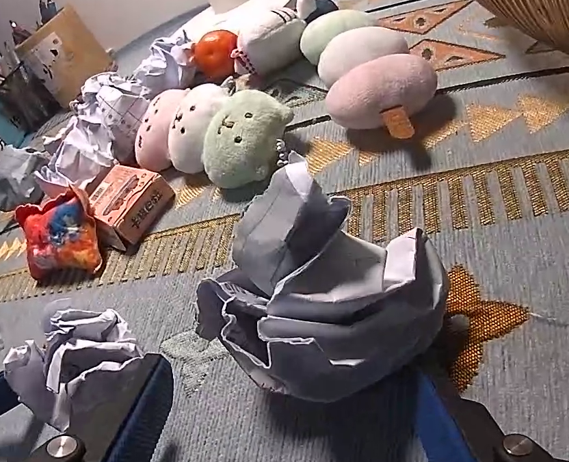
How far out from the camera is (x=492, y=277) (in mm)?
129

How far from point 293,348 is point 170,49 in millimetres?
282

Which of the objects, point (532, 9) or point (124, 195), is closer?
point (532, 9)

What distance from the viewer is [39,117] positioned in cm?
53.9

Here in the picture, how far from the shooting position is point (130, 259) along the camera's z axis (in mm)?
227

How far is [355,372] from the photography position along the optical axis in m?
0.101

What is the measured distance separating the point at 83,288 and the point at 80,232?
3.3 cm

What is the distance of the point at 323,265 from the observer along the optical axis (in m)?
0.103

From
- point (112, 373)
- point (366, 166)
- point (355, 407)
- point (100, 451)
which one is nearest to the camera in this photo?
point (100, 451)

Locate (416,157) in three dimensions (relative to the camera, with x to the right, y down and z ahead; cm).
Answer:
(5.8, -3.3, 17.8)

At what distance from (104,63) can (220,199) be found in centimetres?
39.6

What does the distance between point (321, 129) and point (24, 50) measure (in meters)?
0.441

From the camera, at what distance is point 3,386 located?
16.2cm

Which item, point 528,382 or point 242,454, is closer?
point 528,382

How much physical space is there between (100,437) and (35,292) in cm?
23.1

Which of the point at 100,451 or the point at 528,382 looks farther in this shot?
the point at 528,382

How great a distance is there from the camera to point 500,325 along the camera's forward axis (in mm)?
118

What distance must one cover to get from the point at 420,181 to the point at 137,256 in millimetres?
153

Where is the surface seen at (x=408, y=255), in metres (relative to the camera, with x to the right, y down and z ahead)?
(0.031, 0.006, 0.103)

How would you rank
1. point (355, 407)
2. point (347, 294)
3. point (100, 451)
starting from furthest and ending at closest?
1. point (355, 407)
2. point (347, 294)
3. point (100, 451)

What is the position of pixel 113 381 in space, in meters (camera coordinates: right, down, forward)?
(-0.066, 0.057, 0.146)

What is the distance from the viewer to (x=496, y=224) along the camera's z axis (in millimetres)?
141

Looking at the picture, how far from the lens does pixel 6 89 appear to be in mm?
496
